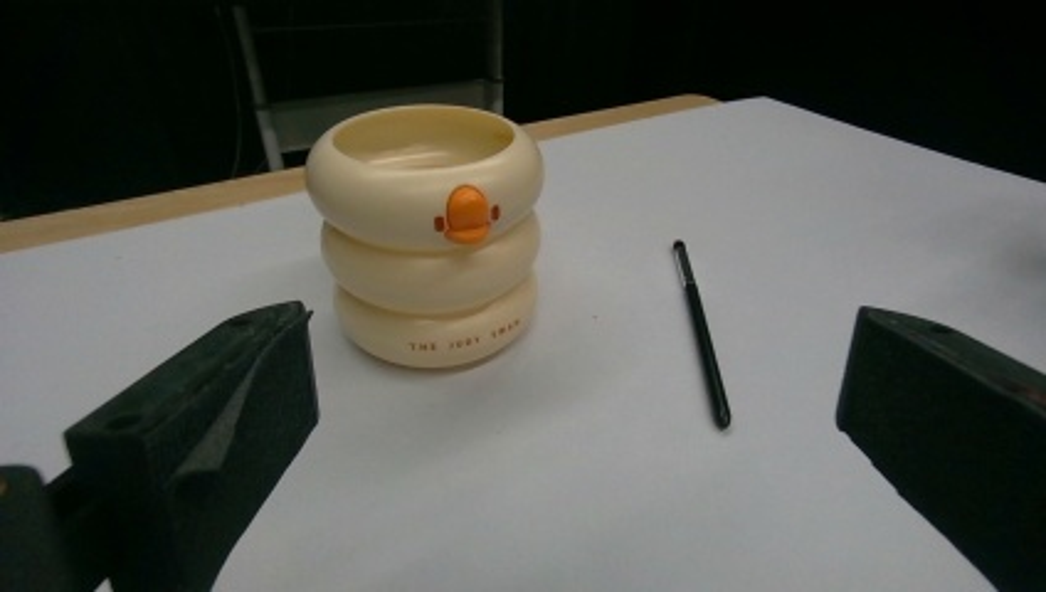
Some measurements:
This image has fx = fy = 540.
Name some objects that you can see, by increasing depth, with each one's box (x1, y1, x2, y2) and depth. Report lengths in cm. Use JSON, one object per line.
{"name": "cream ribbed cup", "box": [306, 106, 543, 368], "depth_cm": 20.7}
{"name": "black stylus pen", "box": [673, 239, 730, 429], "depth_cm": 23.7}

